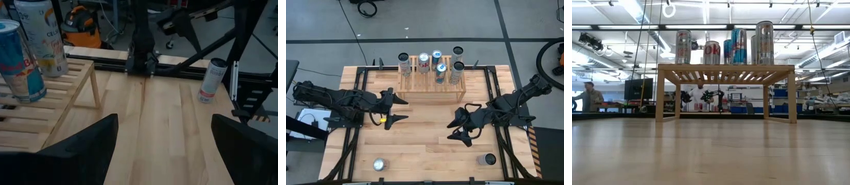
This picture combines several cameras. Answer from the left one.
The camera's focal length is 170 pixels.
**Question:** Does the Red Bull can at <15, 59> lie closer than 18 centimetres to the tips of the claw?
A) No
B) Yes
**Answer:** A

